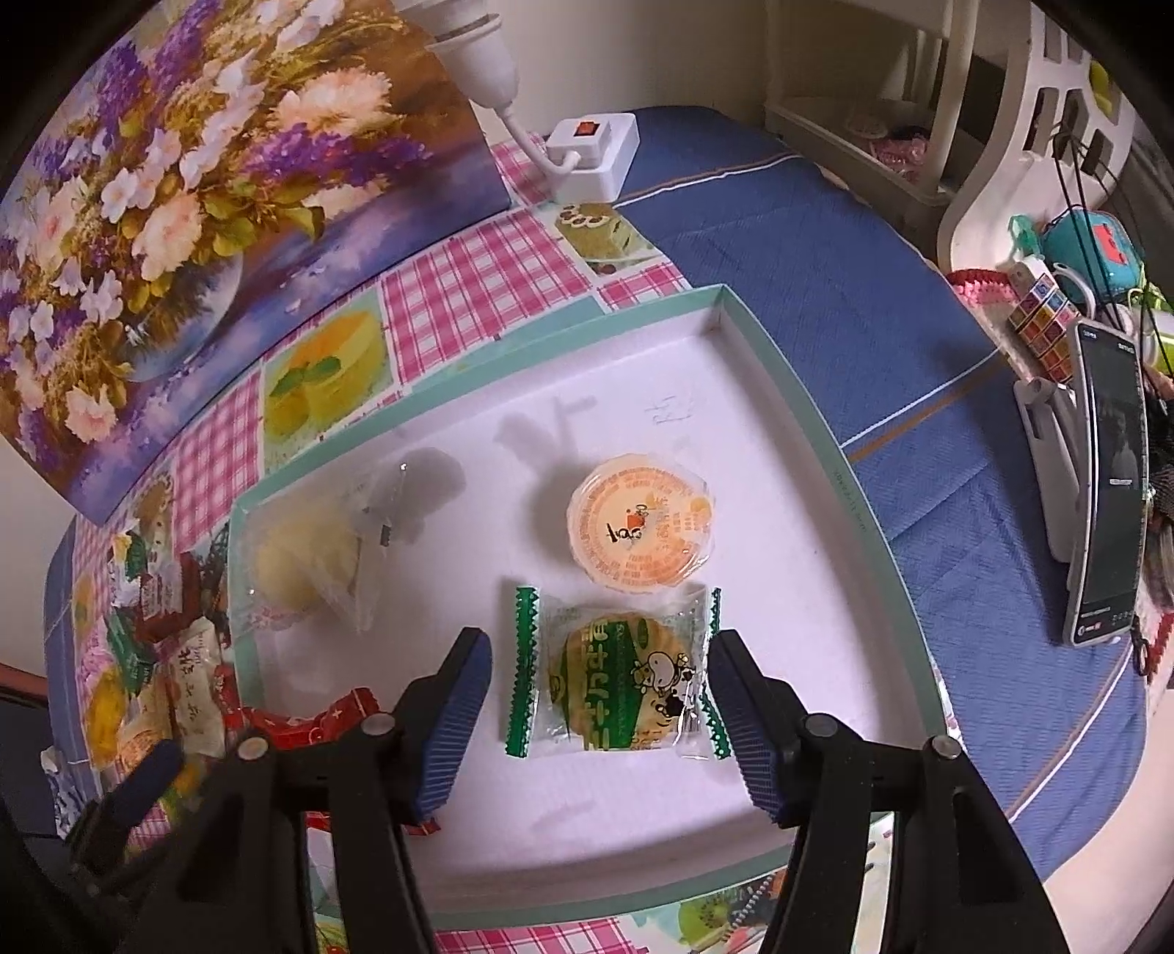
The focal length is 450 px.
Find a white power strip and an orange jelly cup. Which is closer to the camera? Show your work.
White power strip: pixel (594, 154), depth ≈ 23.2 cm
Orange jelly cup: pixel (642, 521), depth ≈ 15.0 cm
Depths: 15.0 < 23.2
Closer: orange jelly cup
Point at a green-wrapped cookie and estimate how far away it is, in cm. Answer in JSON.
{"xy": [624, 679], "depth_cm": 15.0}
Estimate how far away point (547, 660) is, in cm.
16.4
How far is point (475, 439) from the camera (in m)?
0.22
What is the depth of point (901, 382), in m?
0.19
